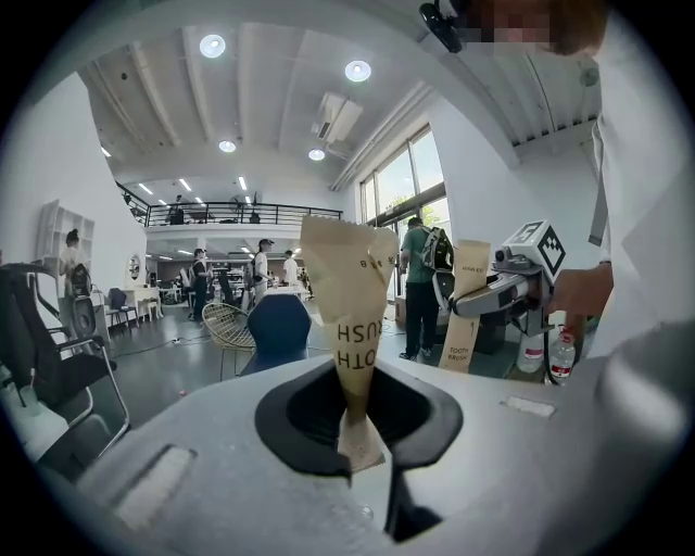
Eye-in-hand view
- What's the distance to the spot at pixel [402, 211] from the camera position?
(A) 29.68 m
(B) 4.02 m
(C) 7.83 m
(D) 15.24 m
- B
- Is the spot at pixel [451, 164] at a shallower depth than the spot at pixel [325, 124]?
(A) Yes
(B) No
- A
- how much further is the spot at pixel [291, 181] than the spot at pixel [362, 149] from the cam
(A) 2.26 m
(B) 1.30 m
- B
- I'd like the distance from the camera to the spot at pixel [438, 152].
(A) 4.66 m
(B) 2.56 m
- B
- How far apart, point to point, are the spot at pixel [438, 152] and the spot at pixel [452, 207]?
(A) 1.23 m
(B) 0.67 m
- A
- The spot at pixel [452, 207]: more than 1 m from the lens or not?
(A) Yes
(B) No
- A
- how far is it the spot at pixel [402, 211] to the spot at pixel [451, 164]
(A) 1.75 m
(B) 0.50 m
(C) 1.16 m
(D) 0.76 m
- A
